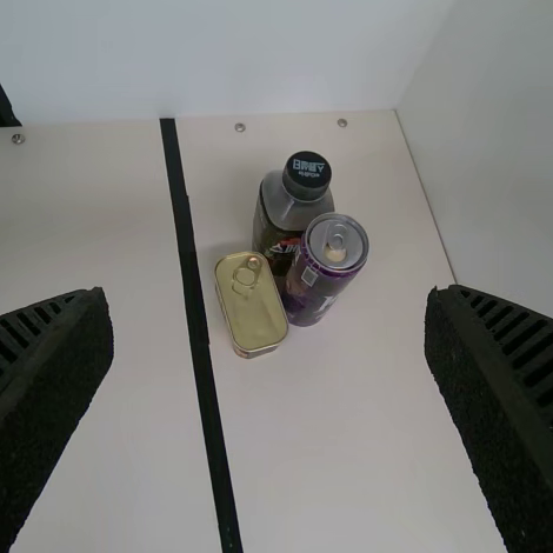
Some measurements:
Can u tell how long the metallic can at 245,282 is

10.3cm

What's farther from the viewpoint: the metallic can at 245,282 or the bottle?

The metallic can

Width of the metallic can at 245,282 greater than 9.8cm? True or false?

False

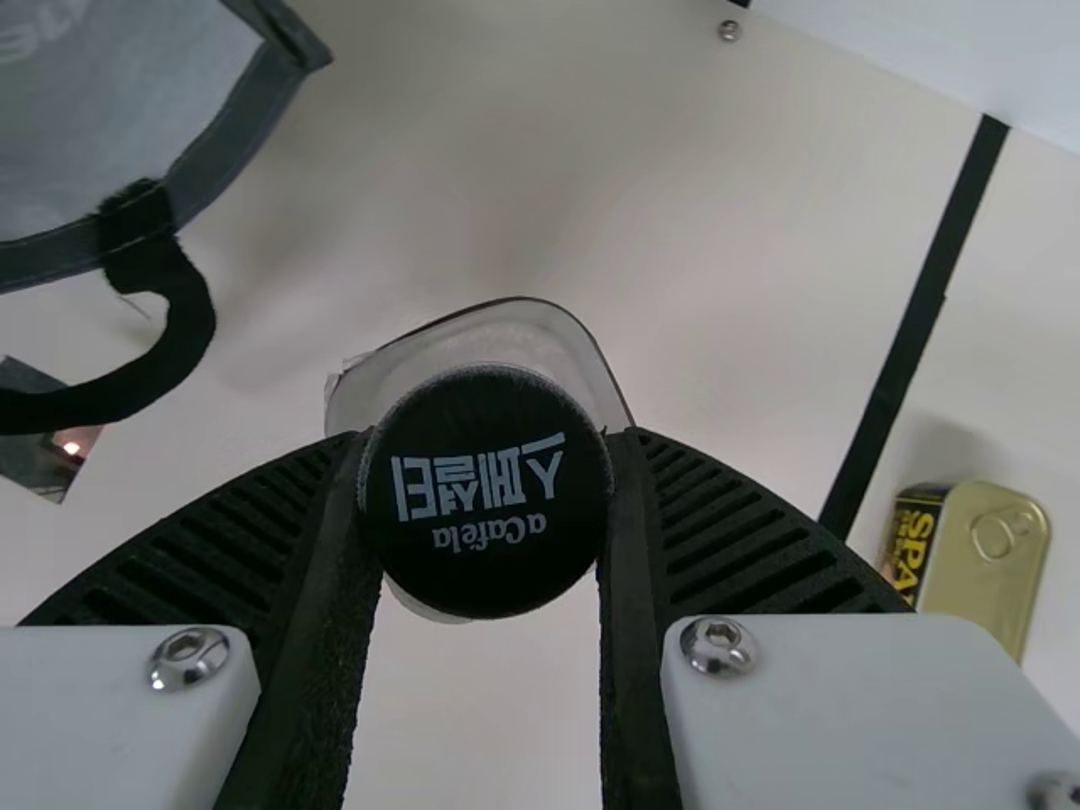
What's farther from the viewpoint: the can or the black cap?

The can

Width of the black cap greater than 8.4cm? True or false?

False

